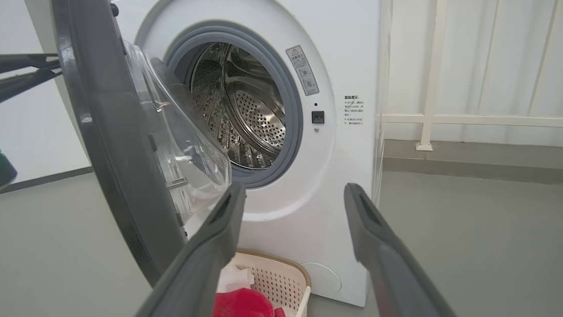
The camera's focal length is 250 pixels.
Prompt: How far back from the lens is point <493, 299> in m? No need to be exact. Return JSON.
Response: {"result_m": 0.55}

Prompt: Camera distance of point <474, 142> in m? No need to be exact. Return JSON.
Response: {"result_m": 1.23}

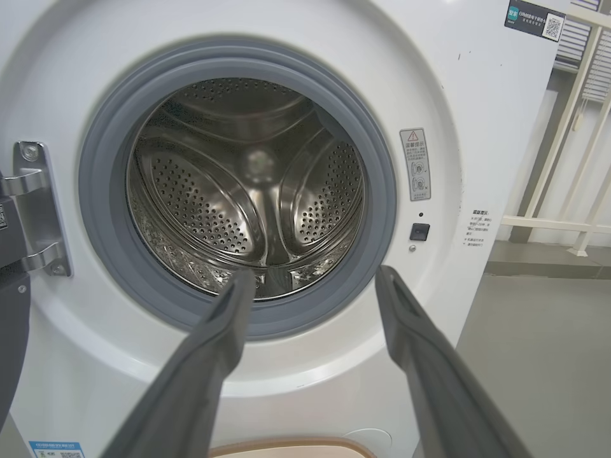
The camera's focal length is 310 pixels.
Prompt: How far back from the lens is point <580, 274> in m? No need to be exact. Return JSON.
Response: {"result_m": 1.44}

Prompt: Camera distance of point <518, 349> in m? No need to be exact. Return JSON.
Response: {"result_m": 0.96}

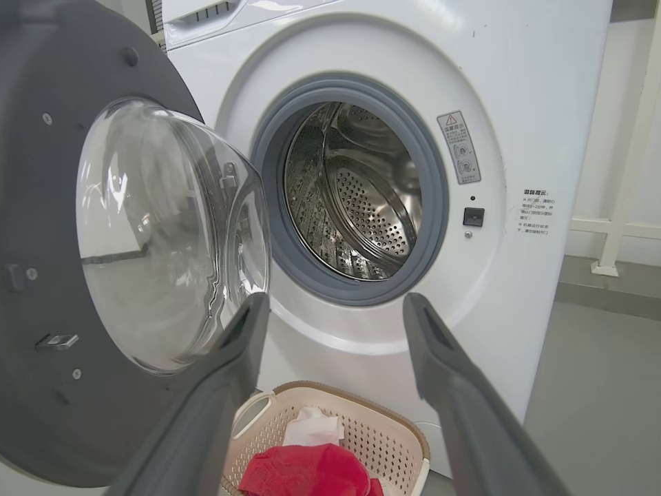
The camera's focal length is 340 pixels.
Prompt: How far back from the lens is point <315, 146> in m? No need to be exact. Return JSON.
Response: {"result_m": 0.83}

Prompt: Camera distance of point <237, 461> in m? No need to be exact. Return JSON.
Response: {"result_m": 0.49}

